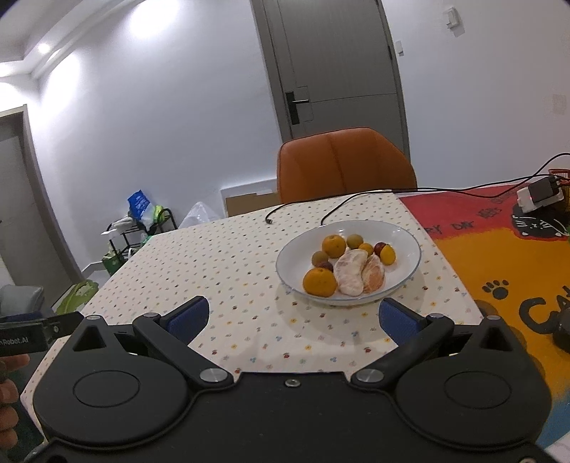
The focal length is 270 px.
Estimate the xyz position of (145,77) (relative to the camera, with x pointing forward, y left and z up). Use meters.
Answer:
(1.549, 1.135, 1.213)

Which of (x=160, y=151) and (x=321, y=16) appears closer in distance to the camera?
(x=321, y=16)

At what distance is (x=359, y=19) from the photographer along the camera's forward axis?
53.03 inches

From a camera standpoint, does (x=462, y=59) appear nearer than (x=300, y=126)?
Yes

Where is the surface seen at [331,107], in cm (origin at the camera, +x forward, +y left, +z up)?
(165.6, -26.4, 87.1)

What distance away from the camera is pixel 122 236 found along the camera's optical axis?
2100 mm

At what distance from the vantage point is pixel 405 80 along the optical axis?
4.748 feet

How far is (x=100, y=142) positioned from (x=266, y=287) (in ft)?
7.54

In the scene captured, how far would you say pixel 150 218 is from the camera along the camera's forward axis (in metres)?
1.87

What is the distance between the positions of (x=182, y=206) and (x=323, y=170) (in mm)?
1532

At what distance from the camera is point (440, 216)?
500 mm

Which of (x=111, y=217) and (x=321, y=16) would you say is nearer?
(x=321, y=16)

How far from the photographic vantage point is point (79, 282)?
217.9cm

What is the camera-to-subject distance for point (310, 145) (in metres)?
0.82

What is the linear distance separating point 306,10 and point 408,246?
6.053 feet

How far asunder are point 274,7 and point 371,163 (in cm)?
148.0

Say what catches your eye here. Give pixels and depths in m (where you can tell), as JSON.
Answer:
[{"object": "black cable", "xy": [293, 203]}, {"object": "white bowl", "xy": [406, 245], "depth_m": 0.374}, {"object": "tabletop", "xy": [228, 270], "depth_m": 0.473}]

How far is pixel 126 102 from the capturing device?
1.63 meters
